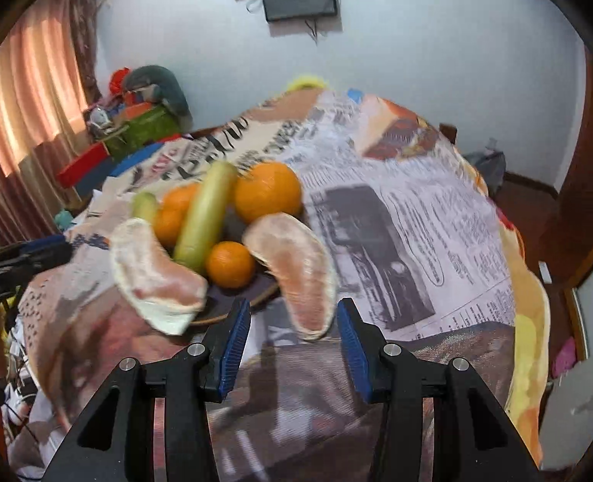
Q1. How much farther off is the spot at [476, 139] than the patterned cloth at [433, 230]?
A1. Around 36.6 inches, I think.

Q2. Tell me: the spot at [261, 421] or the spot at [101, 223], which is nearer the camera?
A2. Pretty sure it's the spot at [261, 421].

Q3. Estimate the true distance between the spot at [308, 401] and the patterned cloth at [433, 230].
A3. roughly 7.8 inches

